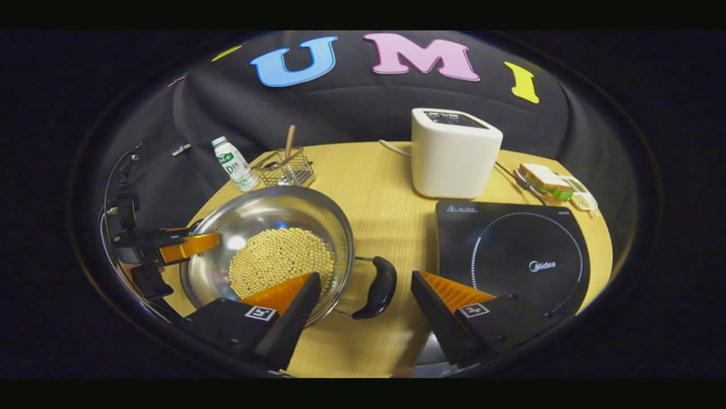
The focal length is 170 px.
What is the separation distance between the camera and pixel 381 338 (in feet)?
0.47

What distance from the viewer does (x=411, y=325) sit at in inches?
5.86

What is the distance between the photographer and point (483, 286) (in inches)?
4.95

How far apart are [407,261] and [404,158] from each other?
288mm

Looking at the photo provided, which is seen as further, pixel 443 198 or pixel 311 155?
pixel 311 155

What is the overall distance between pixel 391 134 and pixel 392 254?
516 millimetres

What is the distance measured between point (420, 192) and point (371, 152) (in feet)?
0.70

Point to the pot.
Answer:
(266, 250)

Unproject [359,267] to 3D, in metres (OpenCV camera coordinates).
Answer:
(-0.005, 0.071, 0.211)

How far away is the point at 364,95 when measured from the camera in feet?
1.38

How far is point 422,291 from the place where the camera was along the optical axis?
11.3cm

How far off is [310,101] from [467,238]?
662 mm

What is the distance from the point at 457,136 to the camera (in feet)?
0.56

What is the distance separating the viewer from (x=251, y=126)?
0.53m

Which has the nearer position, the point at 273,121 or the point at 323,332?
the point at 323,332

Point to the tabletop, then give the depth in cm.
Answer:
(391, 187), 31.0 cm

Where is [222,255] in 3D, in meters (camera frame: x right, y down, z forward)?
(-0.231, 0.070, 0.196)

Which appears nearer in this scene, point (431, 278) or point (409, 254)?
point (431, 278)

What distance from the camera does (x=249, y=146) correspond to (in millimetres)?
610
